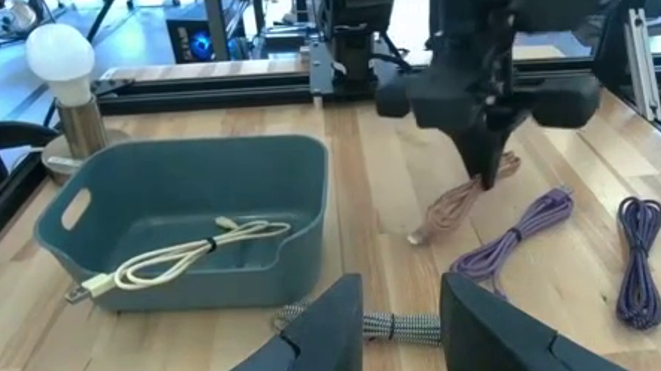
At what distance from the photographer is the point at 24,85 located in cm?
320.9

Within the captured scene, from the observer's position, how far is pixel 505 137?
38.5 cm

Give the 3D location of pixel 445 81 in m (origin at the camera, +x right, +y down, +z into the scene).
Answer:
(0.083, -0.074, 0.346)

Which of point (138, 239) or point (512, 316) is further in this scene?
point (138, 239)

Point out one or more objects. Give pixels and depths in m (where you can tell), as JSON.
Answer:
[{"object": "pink cable", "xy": [454, 209]}, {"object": "teal bin", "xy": [185, 225], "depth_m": 0.467}]

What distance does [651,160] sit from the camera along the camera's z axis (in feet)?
1.699

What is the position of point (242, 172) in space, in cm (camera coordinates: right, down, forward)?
(-8.0, -1.2, 45.3)

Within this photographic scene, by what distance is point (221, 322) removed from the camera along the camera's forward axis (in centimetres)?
36.7

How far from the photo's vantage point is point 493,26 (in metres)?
0.317

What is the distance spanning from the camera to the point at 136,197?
0.458 m

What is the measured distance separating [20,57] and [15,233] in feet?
12.626

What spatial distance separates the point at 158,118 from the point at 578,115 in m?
0.531

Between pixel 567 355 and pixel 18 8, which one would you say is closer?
pixel 567 355

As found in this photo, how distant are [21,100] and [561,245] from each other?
334.7 cm

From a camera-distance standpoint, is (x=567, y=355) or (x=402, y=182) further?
(x=402, y=182)

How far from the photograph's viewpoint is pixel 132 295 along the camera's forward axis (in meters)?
0.361

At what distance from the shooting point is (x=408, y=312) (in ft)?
1.192

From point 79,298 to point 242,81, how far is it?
46.8 centimetres
